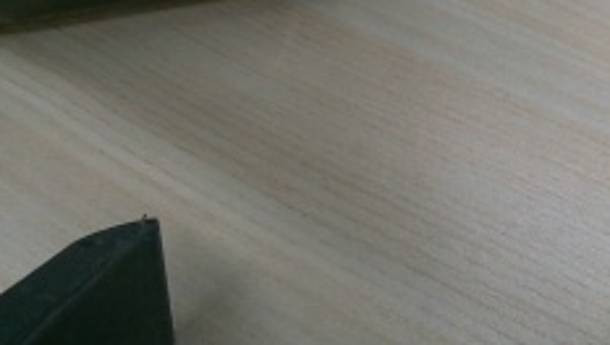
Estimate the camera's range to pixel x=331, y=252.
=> Somewhere near 0.104 meters.
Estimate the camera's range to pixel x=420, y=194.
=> Somewhere near 0.107 meters.
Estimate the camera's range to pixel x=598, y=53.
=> Somewhere near 0.119 meters.
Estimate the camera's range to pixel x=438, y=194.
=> Somewhere near 0.107 meters.
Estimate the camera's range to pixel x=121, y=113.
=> Somewhere near 0.126 meters.
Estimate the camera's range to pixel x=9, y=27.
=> Somewhere near 0.143 meters.
